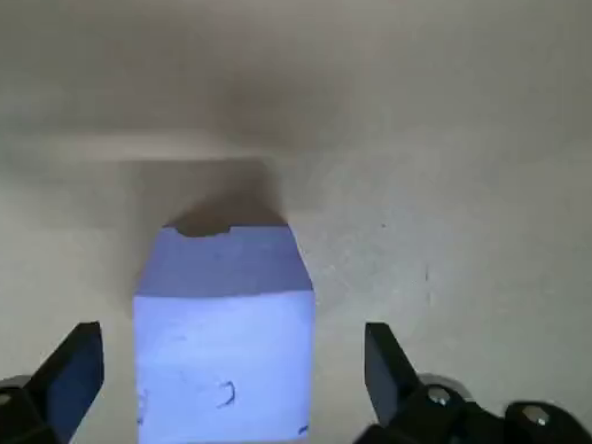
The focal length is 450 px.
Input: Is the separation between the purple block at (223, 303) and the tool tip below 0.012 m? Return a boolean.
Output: false
